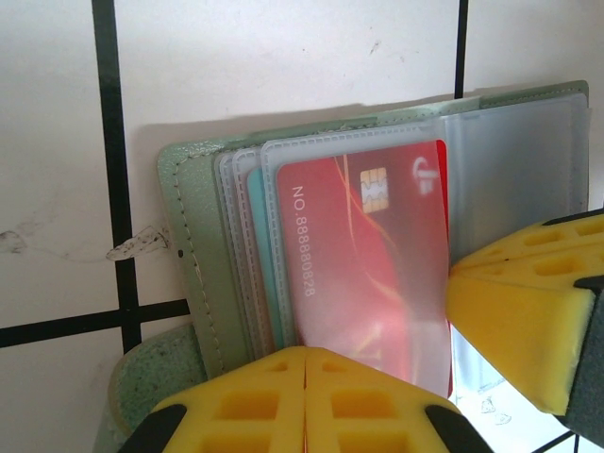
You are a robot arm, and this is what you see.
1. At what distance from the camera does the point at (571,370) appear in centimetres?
around 8cm
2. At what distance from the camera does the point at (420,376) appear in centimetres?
around 12cm
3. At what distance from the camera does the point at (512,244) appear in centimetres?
around 11cm
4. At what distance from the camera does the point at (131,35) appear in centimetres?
around 7cm
